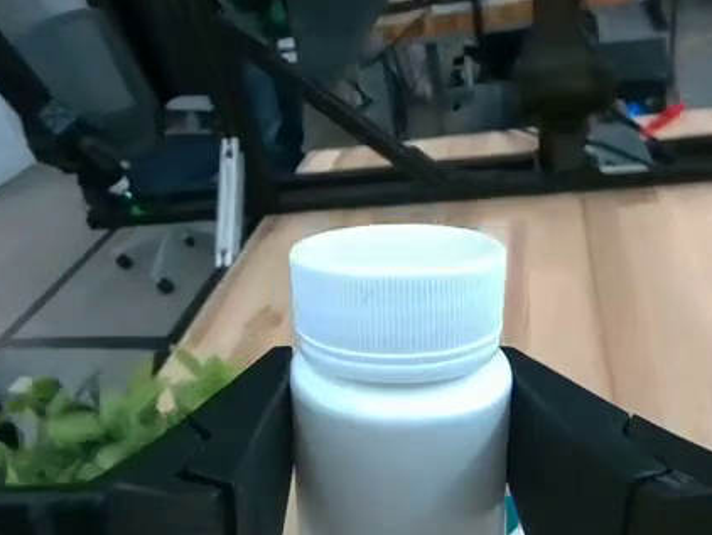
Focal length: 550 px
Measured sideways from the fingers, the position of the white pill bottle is 4 millimetres left.
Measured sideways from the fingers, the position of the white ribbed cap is 4 millimetres left.
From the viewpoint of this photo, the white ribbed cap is 74 millimetres away.
